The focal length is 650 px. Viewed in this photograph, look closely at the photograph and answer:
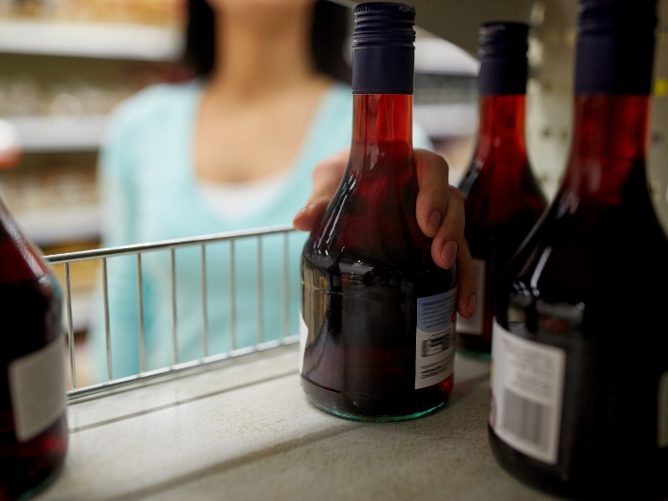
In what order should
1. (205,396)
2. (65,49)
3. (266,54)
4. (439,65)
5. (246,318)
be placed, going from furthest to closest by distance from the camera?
(439,65), (65,49), (266,54), (246,318), (205,396)

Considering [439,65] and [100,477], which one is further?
[439,65]

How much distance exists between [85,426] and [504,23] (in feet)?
1.32

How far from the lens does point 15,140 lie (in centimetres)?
183

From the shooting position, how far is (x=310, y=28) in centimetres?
132

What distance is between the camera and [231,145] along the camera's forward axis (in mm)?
1286

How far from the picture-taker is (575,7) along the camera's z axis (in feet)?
1.84

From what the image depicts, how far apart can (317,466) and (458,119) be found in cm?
225

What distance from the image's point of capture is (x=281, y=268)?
1.11m

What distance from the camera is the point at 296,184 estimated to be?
119 cm

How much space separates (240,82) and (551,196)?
87 cm

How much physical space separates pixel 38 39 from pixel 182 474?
5.77 ft

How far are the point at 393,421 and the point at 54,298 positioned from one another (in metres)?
0.22

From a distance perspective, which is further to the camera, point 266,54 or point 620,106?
point 266,54

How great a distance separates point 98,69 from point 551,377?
7.48 ft

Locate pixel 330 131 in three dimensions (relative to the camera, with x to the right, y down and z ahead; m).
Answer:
(-0.01, -0.23, 1.27)

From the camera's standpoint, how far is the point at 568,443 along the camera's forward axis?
321 mm

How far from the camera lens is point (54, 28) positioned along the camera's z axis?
71.9 inches

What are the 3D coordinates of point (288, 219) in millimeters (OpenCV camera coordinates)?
(-81, -56, 1172)

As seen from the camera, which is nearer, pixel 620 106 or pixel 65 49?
pixel 620 106

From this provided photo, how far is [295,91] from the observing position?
1354 mm

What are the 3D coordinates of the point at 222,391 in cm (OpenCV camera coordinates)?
(-8, 10, 48)

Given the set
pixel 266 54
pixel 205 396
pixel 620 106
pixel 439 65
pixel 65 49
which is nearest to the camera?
pixel 620 106
